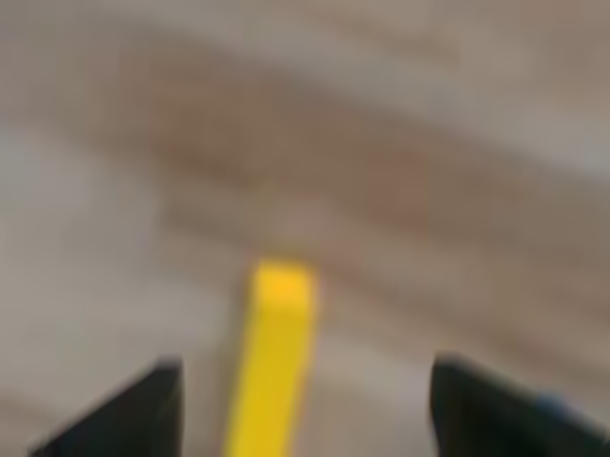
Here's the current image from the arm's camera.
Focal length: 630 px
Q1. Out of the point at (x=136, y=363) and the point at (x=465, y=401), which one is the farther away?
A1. point at (x=136, y=363)

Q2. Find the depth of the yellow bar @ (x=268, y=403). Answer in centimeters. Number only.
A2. 15.8

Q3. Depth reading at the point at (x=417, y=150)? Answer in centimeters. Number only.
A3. 16.5

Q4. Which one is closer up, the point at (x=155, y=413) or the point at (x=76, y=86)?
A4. point at (x=155, y=413)

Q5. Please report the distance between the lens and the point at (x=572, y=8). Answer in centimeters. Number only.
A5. 15.8

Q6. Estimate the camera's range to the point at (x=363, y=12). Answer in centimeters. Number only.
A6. 15.5

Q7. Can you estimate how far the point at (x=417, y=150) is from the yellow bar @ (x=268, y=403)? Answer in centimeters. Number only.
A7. 7.5

